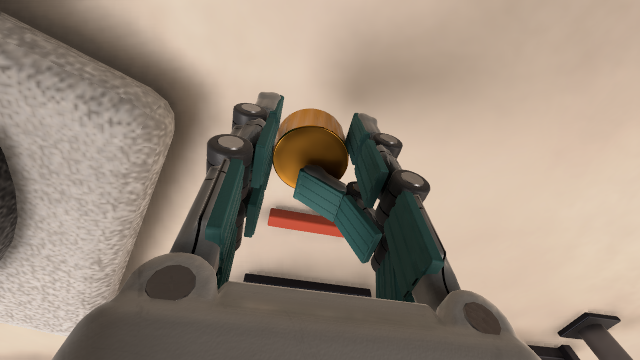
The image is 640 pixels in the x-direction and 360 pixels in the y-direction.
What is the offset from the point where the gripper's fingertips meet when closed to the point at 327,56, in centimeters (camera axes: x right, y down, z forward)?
(1.0, -7.8, 5.1)

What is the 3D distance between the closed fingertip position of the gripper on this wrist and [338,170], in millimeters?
18

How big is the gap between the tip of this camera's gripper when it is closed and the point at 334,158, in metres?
0.013

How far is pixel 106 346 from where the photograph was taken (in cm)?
3.7

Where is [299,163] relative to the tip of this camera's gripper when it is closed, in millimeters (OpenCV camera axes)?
(-6, 3, 3)

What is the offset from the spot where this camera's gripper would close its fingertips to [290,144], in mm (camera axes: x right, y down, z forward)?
(-10, -7, -3)

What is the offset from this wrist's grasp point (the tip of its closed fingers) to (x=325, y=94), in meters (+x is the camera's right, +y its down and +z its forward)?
(0.009, -0.055, 0.066)

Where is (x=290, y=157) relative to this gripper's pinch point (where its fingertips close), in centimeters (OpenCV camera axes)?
(-1.1, 0.0, 0.1)

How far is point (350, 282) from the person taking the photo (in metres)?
0.348

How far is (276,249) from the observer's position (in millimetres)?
310

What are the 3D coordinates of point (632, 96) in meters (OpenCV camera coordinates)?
(0.253, -0.068, 0.223)

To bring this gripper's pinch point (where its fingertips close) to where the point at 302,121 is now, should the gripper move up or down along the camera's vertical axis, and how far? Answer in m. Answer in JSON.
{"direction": "up", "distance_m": 0.019}

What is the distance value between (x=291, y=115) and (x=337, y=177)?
45mm

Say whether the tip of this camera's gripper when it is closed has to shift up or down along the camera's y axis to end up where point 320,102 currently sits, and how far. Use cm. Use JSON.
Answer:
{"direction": "up", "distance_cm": 5.0}

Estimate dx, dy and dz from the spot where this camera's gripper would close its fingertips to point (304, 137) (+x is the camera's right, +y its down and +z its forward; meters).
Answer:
(-0.003, -0.010, -0.005)

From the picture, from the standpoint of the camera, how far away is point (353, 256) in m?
0.320

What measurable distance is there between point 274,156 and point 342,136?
39 millimetres

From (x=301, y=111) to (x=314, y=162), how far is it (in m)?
0.031

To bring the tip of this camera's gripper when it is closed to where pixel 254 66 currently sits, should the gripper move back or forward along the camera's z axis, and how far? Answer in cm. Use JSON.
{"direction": "forward", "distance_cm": 5.3}

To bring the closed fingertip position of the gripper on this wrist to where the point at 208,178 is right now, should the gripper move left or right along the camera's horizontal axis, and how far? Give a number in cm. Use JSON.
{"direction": "left", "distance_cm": 2.9}
